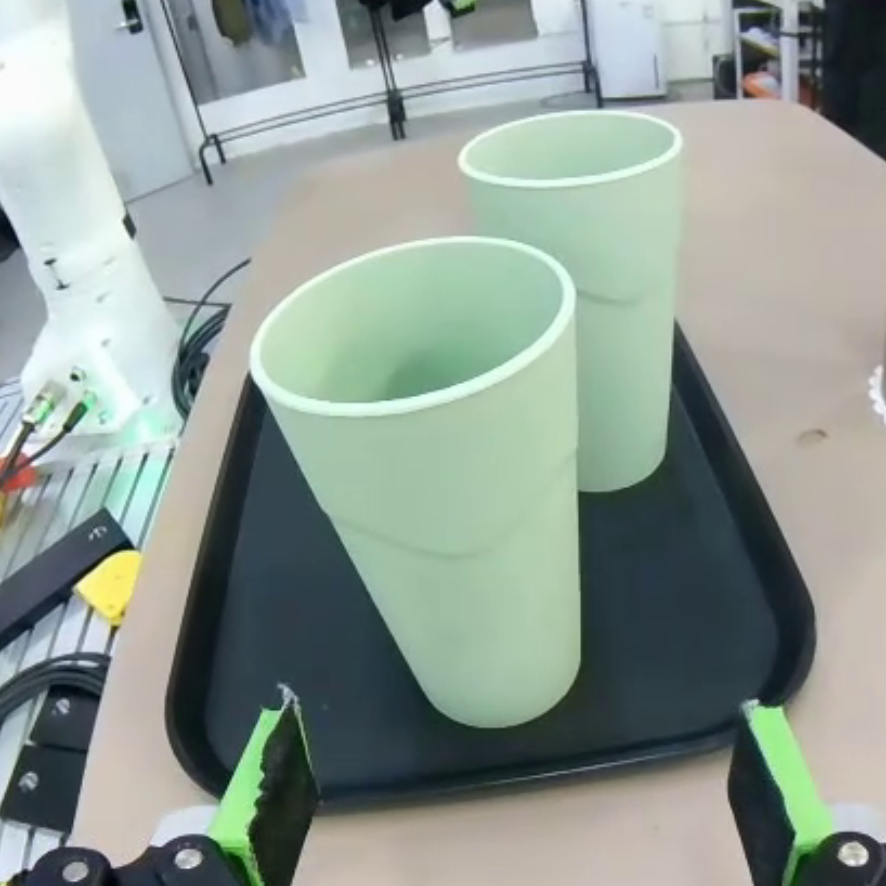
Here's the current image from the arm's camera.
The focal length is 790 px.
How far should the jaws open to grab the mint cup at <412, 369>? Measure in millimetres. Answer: 72 mm.
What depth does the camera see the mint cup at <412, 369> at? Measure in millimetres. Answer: 245 mm.
